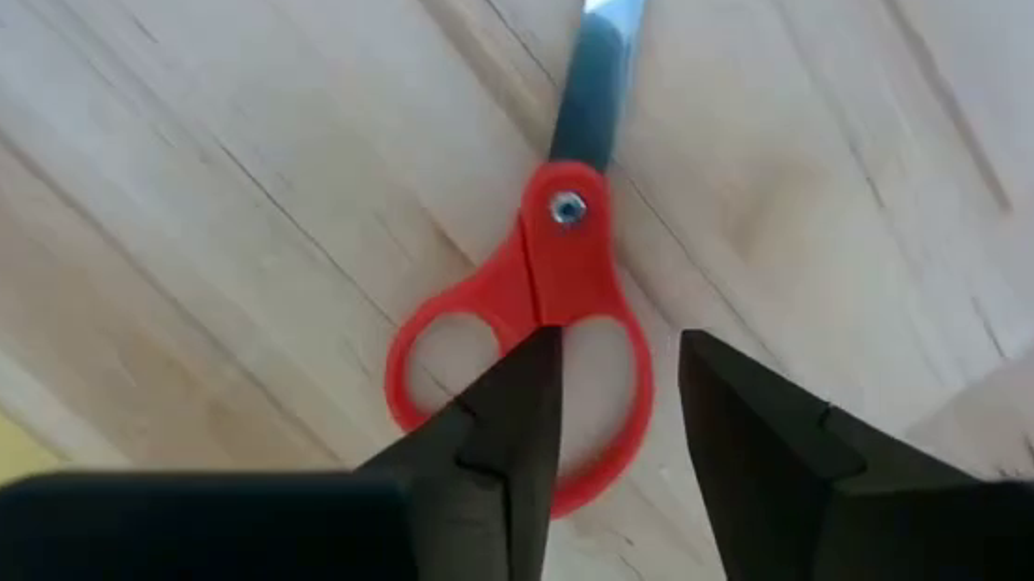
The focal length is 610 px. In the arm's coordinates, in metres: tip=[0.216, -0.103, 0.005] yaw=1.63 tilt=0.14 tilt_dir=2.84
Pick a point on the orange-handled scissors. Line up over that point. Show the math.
Orange-handled scissors: at (542, 284)
Where the gripper would land: (615, 324)
Gap right in the picture ~ -0.015 m
Gap up in the picture ~ 0.009 m
Picture right, in the arm's axes = (cos(yaw), sin(yaw)) = (cos(1.63), sin(1.63)) = (-0.059, 0.998)
Picture up, in the arm's axes = (-sin(yaw), cos(yaw)) = (-0.998, -0.059)
Move = gap right * picture right + gap up * picture up = -0.015 * (-0.059, 0.998) + 0.009 * (-0.998, -0.059) = (-0.008, -0.016) m
Goal = tip + move = (0.216, -0.103) + (-0.008, -0.016) = (0.208, -0.119) m
Length of the move = sqrt((-0.008)**2 + (-0.016)**2) = 0.018 m
Lined up before moving (within 0.02 m)? 0.018 < 0.02, so yes
